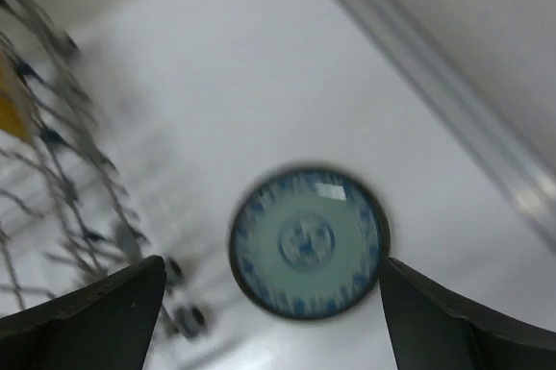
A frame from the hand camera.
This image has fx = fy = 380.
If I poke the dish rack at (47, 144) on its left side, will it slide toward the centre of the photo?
yes

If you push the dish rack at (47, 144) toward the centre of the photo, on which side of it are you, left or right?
left

